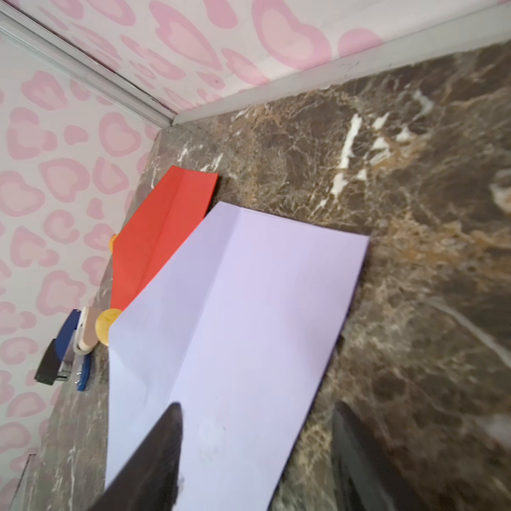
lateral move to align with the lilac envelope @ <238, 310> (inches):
left by 0.4
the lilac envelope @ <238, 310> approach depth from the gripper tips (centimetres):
7.0
